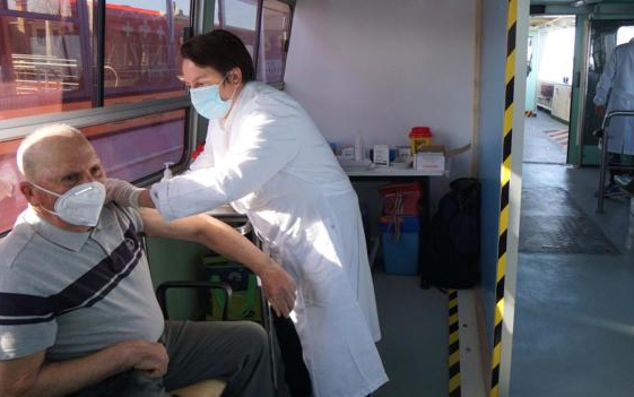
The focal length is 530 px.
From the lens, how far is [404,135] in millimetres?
4831

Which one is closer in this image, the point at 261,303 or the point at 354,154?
the point at 261,303

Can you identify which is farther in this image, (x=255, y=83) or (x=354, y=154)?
(x=354, y=154)

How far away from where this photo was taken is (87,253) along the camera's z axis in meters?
1.85

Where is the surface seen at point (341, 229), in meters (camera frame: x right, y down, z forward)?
(0.12, 0.14, 2.45)

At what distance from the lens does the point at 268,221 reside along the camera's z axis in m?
2.44

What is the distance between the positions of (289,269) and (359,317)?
40 cm

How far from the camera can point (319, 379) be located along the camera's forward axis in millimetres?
2508

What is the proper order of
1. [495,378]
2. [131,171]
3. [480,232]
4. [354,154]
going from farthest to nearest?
[354,154], [480,232], [131,171], [495,378]

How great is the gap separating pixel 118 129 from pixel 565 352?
2.99m

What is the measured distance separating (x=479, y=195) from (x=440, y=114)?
976 mm

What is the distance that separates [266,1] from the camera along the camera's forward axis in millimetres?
4719

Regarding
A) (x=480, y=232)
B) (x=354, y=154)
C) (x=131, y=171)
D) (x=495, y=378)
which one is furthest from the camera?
(x=354, y=154)

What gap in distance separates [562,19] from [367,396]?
11.7 m

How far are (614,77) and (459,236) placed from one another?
3876mm

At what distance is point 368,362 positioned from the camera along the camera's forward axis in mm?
2516

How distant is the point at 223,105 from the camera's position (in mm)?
2400

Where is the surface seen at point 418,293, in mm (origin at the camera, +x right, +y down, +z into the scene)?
(791, 721, 4064)

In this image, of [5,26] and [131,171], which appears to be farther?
[131,171]

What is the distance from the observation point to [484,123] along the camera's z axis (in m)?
3.69

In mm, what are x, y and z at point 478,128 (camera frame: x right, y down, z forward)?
(1394, -604, 4404)

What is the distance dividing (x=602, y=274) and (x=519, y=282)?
0.76 m

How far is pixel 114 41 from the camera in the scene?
9.48 feet
